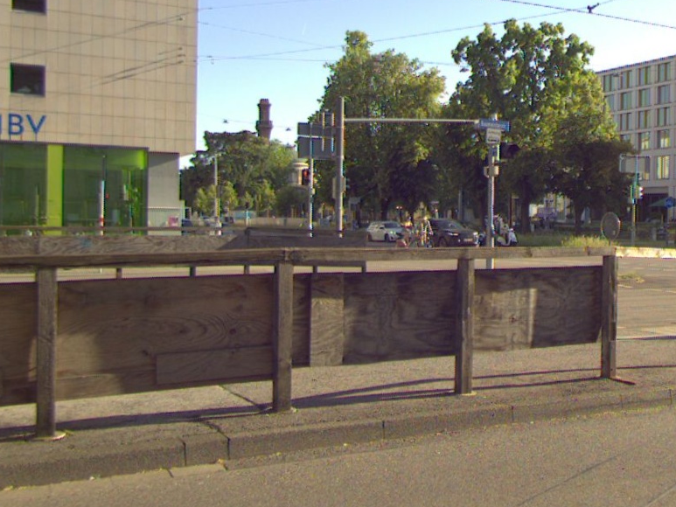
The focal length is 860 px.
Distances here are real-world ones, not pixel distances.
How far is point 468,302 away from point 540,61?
62.2m

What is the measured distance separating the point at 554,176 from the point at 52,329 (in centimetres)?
5660

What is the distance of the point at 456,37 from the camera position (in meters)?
65.5

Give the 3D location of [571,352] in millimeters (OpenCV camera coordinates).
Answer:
(2269, 928, 8174)

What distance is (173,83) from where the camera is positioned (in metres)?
39.9

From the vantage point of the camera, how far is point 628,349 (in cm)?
843

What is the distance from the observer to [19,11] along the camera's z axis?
37384mm

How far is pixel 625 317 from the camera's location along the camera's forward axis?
11.6m

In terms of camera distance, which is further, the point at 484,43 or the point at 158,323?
the point at 484,43

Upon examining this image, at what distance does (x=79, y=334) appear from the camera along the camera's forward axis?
5.47 meters

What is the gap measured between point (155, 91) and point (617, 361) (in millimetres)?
34597

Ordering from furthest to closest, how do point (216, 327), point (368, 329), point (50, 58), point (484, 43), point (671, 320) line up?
point (484, 43) > point (50, 58) > point (671, 320) > point (368, 329) > point (216, 327)

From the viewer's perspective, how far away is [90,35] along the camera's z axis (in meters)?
38.5

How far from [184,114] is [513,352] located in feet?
111

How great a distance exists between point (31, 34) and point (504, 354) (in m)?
34.2

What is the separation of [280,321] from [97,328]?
1.12 m

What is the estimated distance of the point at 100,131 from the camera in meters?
38.8

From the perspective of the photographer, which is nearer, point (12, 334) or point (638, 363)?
point (12, 334)

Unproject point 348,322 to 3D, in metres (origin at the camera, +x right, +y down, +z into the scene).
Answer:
(0.09, 0.47, 6.15)

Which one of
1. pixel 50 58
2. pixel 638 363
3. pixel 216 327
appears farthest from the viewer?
pixel 50 58

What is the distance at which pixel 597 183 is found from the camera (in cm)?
5608

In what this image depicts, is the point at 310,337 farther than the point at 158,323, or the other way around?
the point at 310,337

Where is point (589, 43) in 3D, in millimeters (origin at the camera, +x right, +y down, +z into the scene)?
(19654, -15748, 64516)
